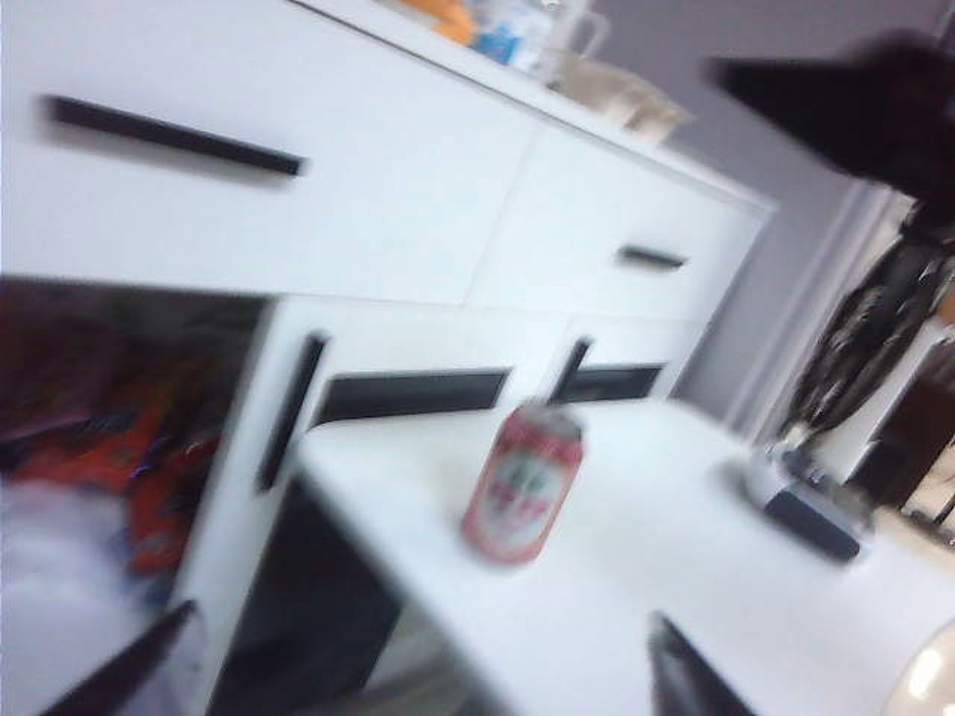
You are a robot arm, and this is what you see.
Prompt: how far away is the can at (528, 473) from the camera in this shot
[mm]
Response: About 469 millimetres from the camera.

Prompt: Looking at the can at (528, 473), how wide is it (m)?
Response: My estimate is 0.061 metres.

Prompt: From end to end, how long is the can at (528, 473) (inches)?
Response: Best guess, 4.8 inches.

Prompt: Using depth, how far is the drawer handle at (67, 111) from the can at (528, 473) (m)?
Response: Approximately 0.339 metres.

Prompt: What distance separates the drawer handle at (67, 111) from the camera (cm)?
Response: Depth: 34.0 centimetres.

